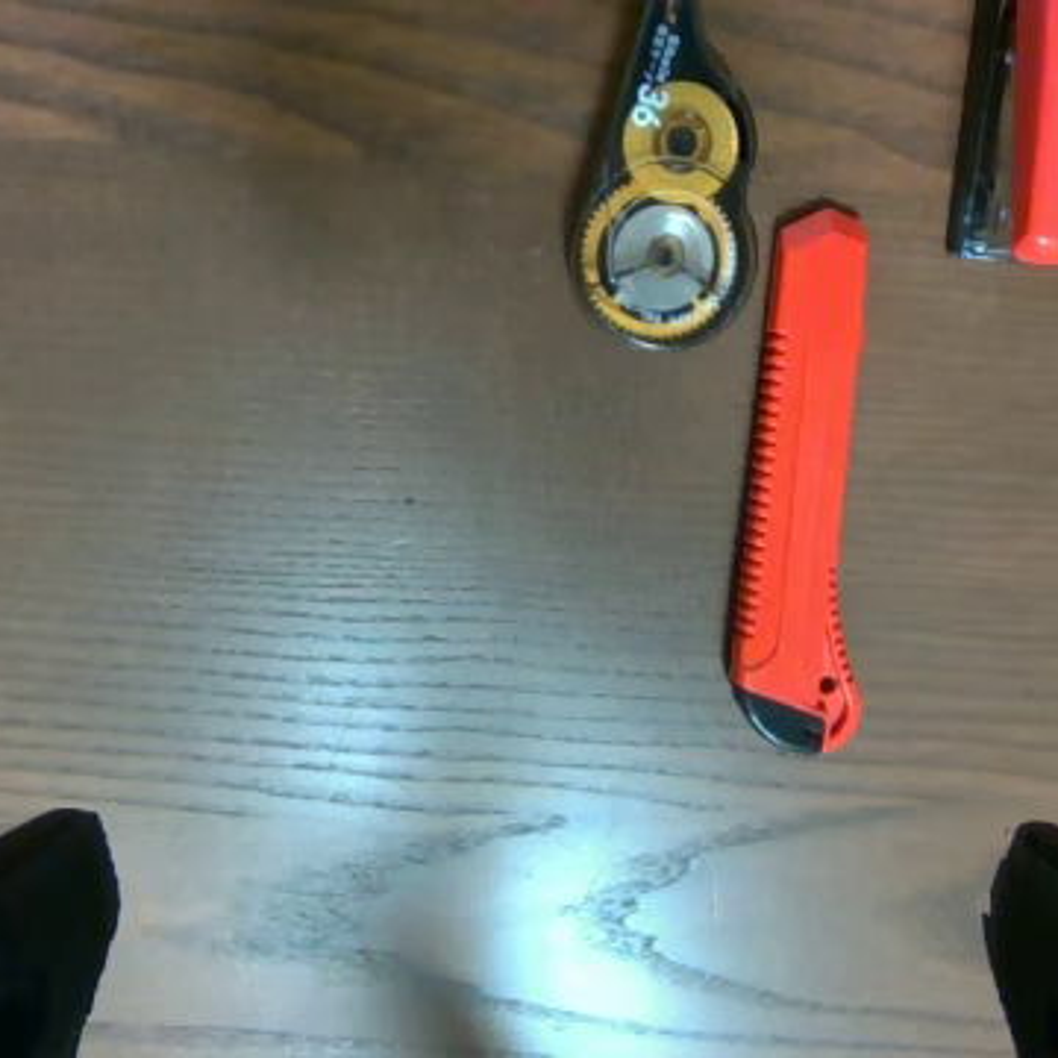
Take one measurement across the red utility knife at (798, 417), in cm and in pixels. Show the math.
Real size ≈ 14.4 cm
Edges: (794, 747), (801, 218)
Size in pixels = √((801 − 794)² + (747 − 218)²) = 529 px
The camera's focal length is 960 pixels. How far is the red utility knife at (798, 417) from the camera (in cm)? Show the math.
Distance from the camera = focal length × real size / size in pixels = 960 × 14.4 / 529 = 26.1 cm
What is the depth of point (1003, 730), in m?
0.295
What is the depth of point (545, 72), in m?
0.240
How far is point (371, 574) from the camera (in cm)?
26.3
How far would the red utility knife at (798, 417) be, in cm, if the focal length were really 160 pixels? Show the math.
Distance from the camera = focal length × real size / size in pixels = 160 × 14.4 / 529 = 4.4 cm
